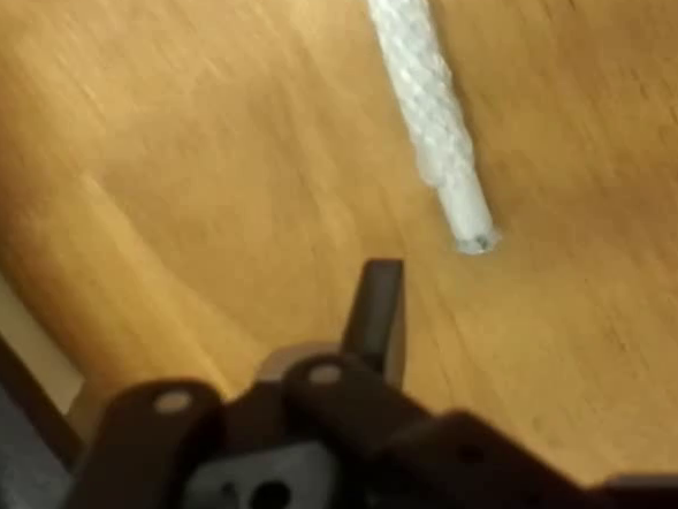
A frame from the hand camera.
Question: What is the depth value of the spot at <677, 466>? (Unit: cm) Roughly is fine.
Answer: 29 cm or so.

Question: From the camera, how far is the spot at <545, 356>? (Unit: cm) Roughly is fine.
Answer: It's roughly 28 cm from the lens.

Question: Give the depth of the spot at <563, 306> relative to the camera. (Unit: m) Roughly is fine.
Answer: That's 0.27 m.

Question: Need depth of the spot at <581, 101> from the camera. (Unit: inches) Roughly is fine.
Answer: Looks like 10 in.

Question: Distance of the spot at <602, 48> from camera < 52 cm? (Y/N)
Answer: Y.

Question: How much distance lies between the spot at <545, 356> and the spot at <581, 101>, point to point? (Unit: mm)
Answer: I get 87 mm.

